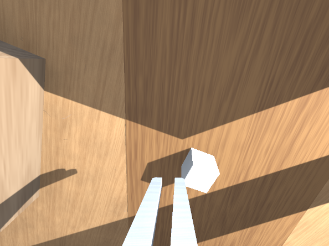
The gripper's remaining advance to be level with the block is 42 mm.
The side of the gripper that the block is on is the right.
